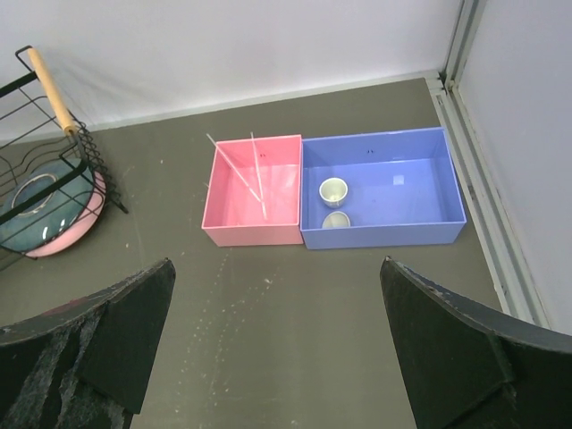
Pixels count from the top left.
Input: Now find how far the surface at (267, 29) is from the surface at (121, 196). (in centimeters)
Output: Approximately 42.3 cm
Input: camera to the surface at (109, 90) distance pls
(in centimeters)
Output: Approximately 74.2 cm
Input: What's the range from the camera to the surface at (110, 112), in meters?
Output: Approximately 0.791 m
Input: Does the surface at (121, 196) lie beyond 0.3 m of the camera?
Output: Yes
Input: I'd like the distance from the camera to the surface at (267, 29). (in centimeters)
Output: Approximately 63.6 cm
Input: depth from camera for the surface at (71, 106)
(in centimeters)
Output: Approximately 77.3 cm
